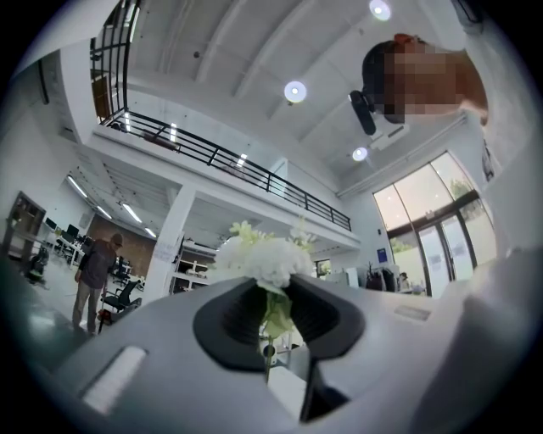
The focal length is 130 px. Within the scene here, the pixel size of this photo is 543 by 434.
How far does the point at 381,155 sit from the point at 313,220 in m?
4.29

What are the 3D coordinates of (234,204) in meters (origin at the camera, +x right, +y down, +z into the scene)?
(-0.626, -0.142, 2.044)

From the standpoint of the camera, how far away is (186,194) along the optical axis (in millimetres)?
1618

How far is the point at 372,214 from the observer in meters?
4.21

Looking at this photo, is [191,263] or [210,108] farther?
[191,263]

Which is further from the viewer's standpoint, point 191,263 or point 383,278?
point 191,263

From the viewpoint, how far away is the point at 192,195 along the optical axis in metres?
1.67

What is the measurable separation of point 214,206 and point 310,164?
148.06 inches

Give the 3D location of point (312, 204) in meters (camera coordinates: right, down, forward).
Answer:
(1.223, -0.266, 3.828)

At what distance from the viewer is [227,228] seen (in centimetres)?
350.9

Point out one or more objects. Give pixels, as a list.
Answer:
- flowers (260, 259)
- stem (270, 319)

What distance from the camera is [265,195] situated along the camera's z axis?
7.815 ft

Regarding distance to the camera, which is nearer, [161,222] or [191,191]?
[191,191]

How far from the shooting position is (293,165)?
4.23 meters

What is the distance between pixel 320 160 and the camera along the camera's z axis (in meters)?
5.09

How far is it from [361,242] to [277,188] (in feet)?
12.41

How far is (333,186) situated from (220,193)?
4.83 meters

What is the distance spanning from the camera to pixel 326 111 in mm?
3452
